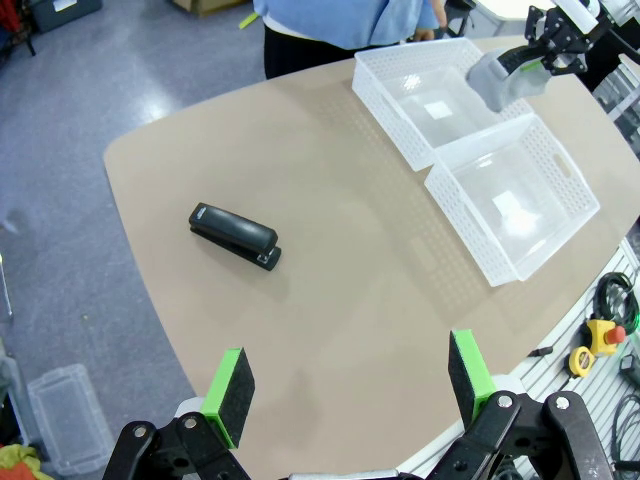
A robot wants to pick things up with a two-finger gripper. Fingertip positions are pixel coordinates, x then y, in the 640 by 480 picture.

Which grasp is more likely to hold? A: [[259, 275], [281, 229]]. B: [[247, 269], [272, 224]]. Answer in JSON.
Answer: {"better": "B", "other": "off_balance"}

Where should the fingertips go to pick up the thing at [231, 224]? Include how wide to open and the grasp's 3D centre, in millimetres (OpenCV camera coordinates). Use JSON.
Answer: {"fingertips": [[204, 251], [267, 219]], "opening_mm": 87, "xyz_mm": [-103, -14, 431]}

